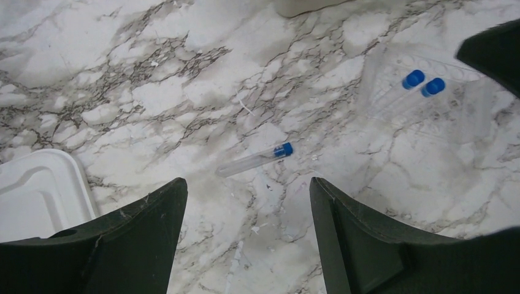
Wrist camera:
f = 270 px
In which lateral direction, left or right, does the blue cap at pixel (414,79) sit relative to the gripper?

right

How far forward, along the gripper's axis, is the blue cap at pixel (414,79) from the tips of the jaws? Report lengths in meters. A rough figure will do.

0.11 m

